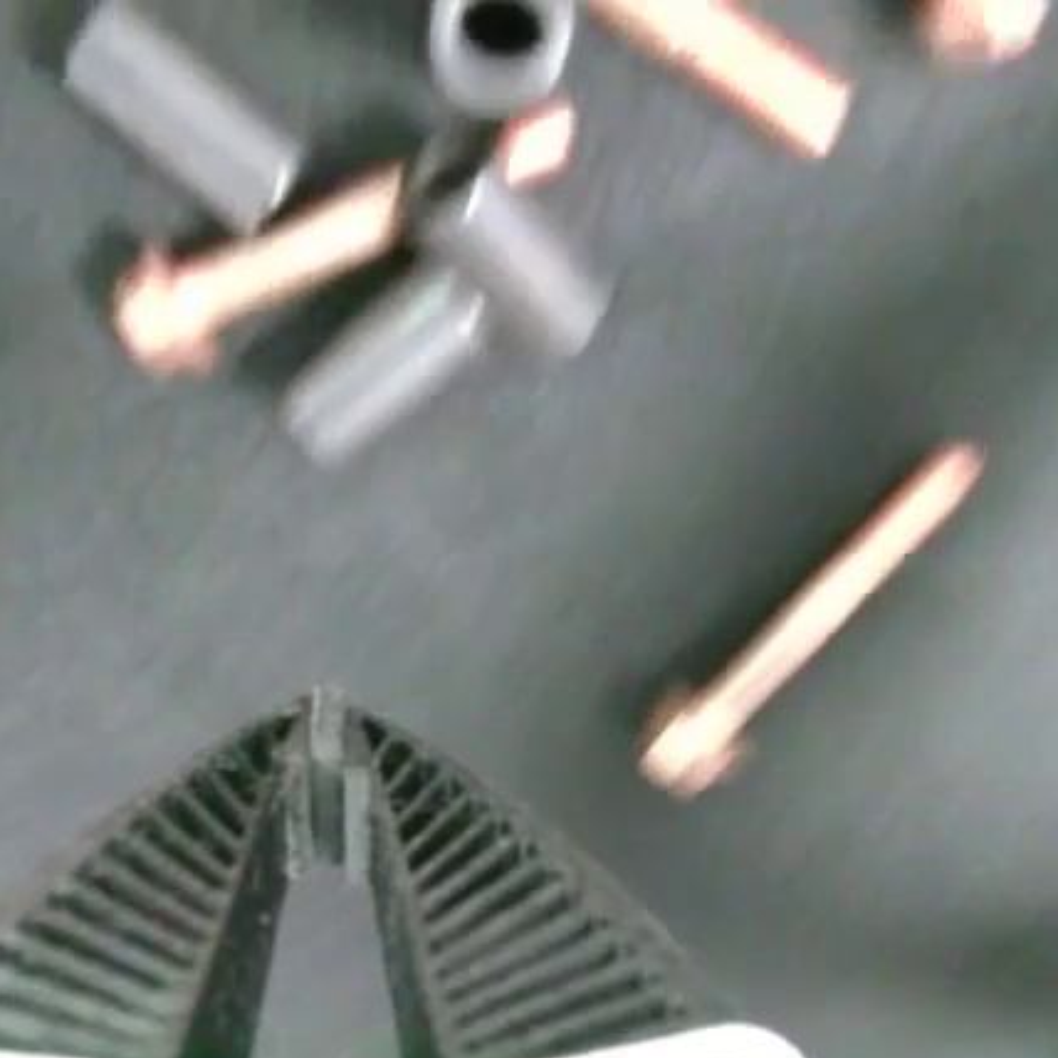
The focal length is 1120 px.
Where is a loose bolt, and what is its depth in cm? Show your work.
Pixel: (814, 621)
Opposite edges: (649, 780), (979, 450)
Size in the image = sqrt((979 - 649)**2 + (780 - 450)**2) = 467 px
Actual size ~ 8.1 cm
Distance from the camera = focal length * actual size / size in the image = 1120 * 8.1 / 467 = 19.4 cm
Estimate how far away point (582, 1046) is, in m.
0.08
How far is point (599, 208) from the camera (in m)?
0.17
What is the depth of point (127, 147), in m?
0.17
